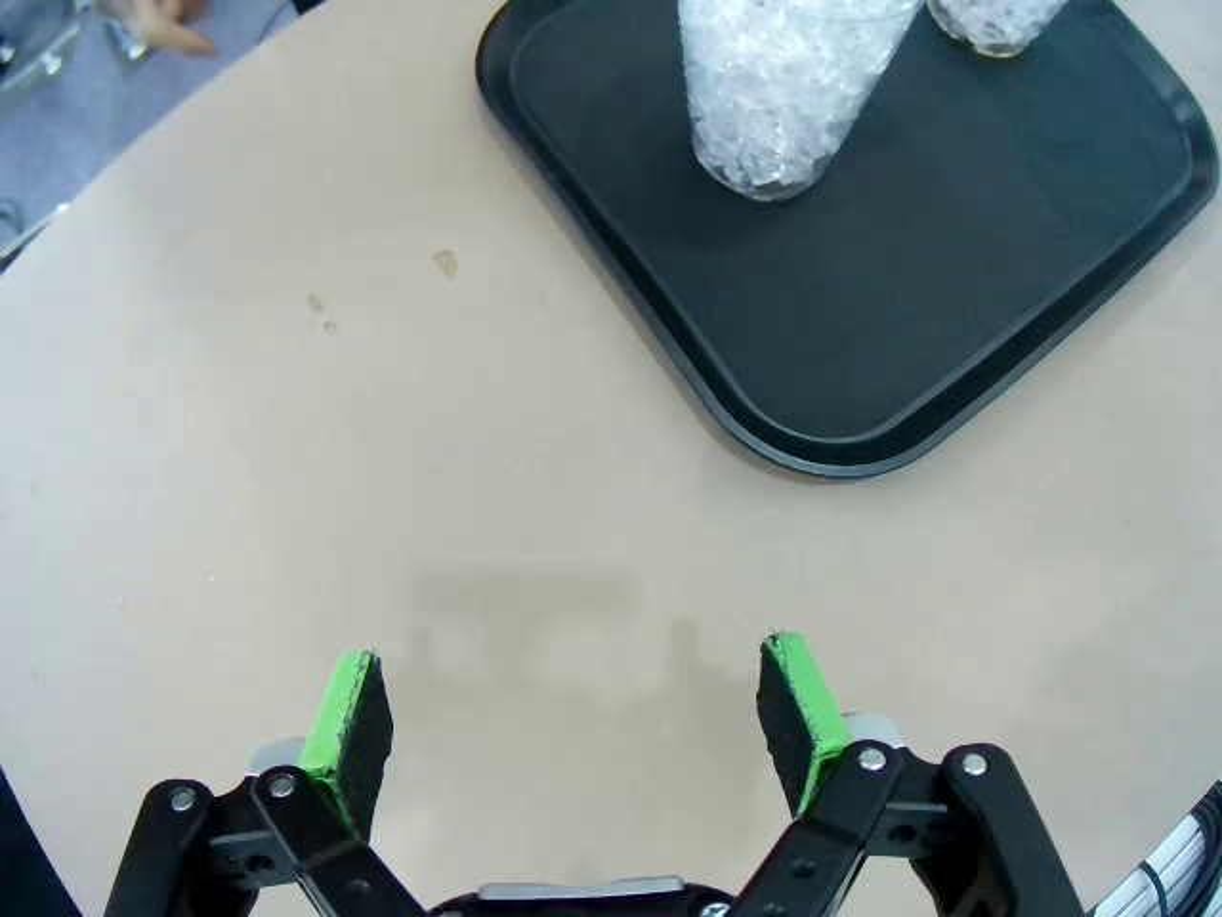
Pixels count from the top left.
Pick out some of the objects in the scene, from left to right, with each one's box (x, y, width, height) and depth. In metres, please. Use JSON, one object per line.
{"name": "black serving tray", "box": [477, 0, 741, 478], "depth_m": 0.247}
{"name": "clear plastic cup", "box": [678, 0, 242, 201], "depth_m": 0.180}

